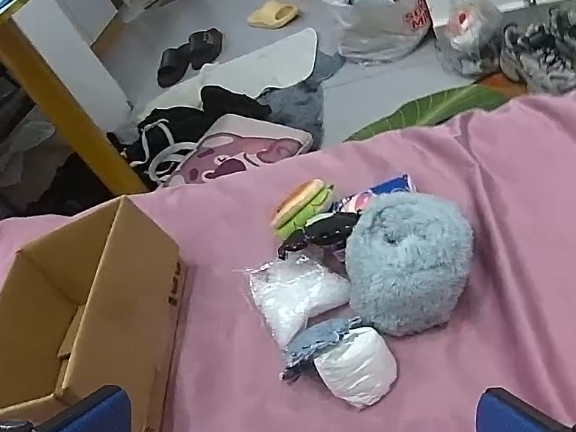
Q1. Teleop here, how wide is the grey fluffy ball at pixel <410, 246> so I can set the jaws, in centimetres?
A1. 7.2 cm

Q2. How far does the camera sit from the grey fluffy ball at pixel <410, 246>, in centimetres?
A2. 30.6 cm

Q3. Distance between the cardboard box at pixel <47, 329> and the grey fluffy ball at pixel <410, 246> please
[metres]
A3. 0.342 m

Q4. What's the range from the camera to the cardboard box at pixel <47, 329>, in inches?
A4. 18.2 in

